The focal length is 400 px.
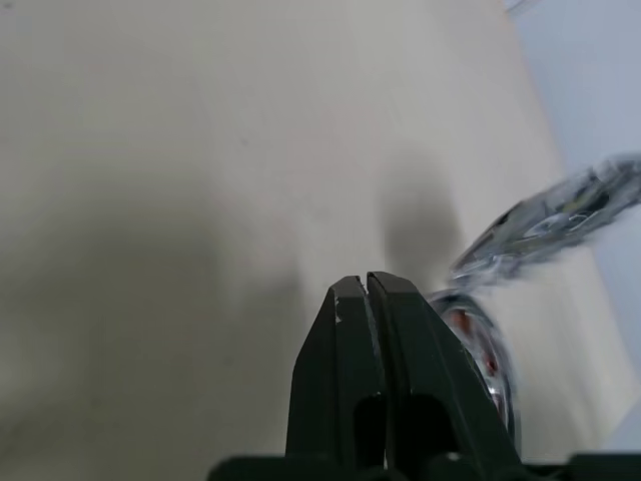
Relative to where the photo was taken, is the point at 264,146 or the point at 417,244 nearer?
the point at 264,146

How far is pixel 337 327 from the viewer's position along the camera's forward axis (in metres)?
0.073

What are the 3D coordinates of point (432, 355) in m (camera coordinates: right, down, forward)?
(0.019, 0.019, 0.067)

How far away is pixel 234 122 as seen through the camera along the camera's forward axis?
0.492 feet

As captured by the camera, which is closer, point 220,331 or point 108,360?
point 108,360

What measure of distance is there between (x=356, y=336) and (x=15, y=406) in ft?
0.258

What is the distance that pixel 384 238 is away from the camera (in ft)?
0.668

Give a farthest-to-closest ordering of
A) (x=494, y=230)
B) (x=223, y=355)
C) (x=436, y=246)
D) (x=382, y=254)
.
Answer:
(x=436, y=246)
(x=382, y=254)
(x=494, y=230)
(x=223, y=355)

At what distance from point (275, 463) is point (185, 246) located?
84 millimetres

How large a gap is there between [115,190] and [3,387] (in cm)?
5.5

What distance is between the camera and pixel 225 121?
0.147m

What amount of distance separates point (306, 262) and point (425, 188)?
0.408 feet

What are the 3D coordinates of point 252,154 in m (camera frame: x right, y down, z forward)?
(-0.027, -0.034, 0.152)

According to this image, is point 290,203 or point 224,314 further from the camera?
point 290,203

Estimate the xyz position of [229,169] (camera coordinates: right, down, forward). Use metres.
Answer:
(-0.033, -0.026, 0.142)

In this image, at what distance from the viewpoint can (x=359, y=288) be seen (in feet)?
0.287

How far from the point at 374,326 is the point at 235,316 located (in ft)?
0.216

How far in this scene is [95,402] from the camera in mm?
98

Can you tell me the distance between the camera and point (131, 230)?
0.114 meters

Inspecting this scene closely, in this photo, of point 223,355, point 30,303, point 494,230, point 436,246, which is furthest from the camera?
point 436,246

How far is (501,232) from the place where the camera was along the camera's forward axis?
14.8 centimetres

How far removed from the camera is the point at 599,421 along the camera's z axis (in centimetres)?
41.5

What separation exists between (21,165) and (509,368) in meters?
0.200
